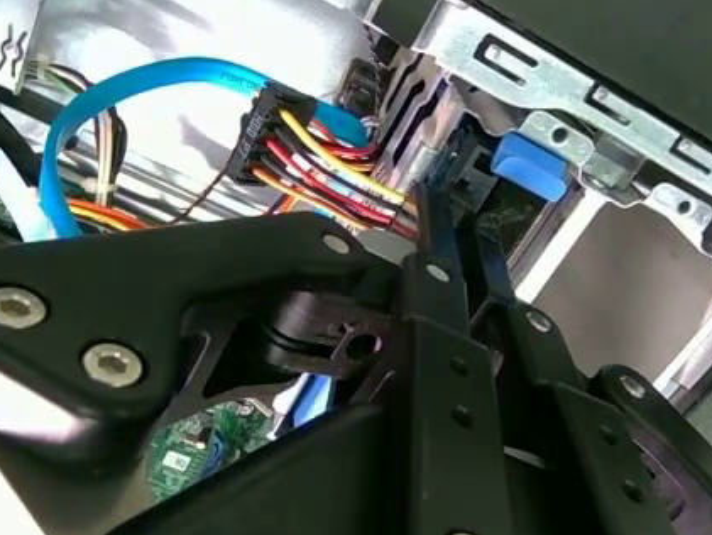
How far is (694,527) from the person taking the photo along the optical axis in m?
0.096

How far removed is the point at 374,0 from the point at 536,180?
0.052 metres

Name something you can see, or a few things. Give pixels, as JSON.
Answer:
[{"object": "light blue data cable", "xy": [132, 82]}]

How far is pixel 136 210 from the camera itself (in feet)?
1.064

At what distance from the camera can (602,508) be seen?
75 mm

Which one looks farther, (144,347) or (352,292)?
(352,292)

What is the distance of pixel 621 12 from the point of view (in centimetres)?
11.9

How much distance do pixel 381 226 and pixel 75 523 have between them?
0.330ft

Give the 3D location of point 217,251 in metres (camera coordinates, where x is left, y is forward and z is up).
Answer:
(0.020, 0.098, 0.002)

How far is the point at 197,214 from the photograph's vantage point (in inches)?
12.76

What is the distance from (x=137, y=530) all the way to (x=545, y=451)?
0.057 meters

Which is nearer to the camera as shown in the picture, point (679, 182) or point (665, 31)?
point (665, 31)

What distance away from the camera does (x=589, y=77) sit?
0.128 m

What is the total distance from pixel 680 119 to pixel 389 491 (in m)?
0.098

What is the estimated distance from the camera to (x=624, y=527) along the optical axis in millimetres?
73

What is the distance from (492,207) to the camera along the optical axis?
0.158m

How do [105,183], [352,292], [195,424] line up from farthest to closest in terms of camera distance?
[195,424] > [105,183] > [352,292]

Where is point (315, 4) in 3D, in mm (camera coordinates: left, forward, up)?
(16, 279, 109)
